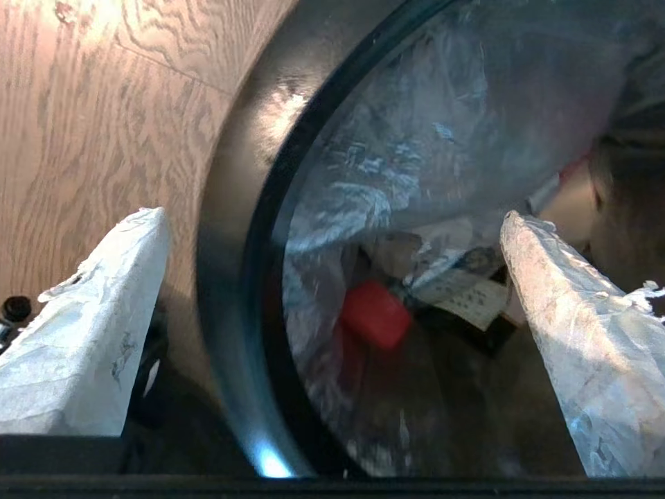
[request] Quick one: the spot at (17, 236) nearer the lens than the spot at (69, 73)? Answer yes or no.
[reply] No
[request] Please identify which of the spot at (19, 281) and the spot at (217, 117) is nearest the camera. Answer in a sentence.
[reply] Looking at the spot at (19, 281) and the spot at (217, 117), the camera sits closer to the spot at (217, 117).
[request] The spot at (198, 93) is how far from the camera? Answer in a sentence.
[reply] The spot at (198, 93) has a depth from the camera of 43.1 centimetres.
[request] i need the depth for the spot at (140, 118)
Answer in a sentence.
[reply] The z-distance from the camera to the spot at (140, 118) is 45.1 centimetres.
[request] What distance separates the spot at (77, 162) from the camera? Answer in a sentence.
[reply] The camera is separated from the spot at (77, 162) by 48.2 centimetres.
